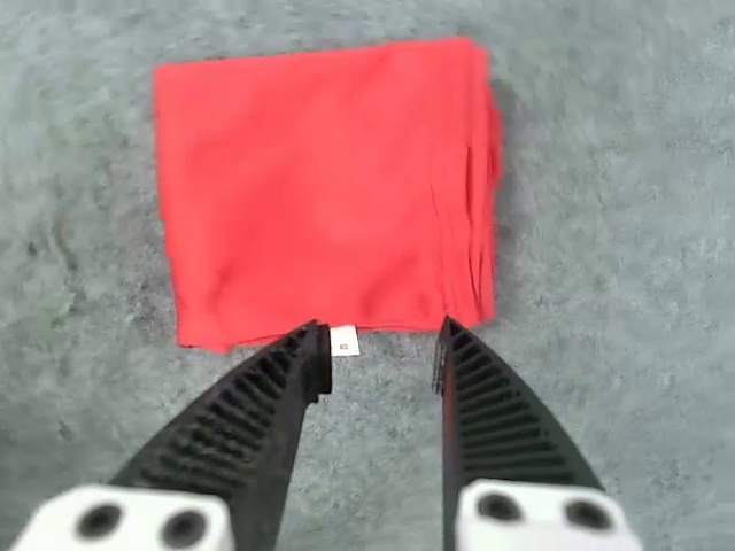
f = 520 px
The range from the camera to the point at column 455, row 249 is 259 millimeters.
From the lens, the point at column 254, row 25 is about 277 millimeters away.
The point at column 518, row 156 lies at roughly 292 millimeters from the camera.
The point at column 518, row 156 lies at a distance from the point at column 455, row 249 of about 75 millimeters.
